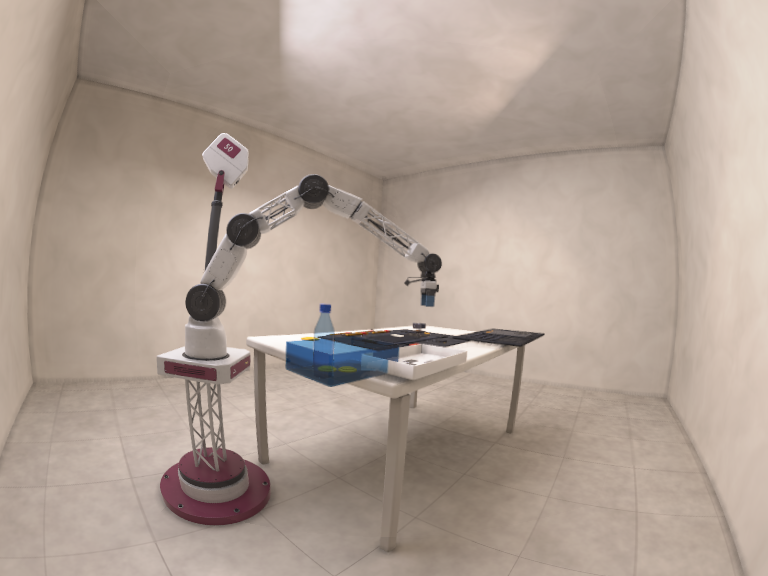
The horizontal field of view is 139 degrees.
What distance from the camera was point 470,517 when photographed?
1144 mm

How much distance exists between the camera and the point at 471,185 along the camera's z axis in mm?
4120

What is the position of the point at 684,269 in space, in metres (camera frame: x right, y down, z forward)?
(3.036, -0.187, 2.174)

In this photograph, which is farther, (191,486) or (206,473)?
(206,473)

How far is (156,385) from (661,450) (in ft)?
13.81

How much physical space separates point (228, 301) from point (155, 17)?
2.87m

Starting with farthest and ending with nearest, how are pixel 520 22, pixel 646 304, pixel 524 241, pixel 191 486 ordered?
pixel 524 241, pixel 646 304, pixel 520 22, pixel 191 486

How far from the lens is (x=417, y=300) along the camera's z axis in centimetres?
461.2

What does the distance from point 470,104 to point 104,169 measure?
3614mm

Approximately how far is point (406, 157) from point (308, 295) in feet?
7.60

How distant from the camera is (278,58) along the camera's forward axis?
206.0cm

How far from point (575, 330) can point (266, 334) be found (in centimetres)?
364.2

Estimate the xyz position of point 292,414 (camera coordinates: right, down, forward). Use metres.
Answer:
(-0.724, 1.001, 2.300)

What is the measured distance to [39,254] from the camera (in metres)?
1.57

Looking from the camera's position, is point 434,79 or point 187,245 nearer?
point 434,79

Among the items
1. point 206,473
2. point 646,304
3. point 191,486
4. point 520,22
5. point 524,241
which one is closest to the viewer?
point 191,486

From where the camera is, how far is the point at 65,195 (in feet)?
5.66

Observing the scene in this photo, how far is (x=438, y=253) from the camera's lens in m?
4.42

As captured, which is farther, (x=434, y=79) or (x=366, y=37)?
(x=434, y=79)

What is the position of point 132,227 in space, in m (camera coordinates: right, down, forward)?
(-2.396, -0.576, 2.316)

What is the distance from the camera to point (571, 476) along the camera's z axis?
1.38m

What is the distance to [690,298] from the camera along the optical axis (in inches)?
77.29

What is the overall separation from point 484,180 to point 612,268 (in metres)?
2.04
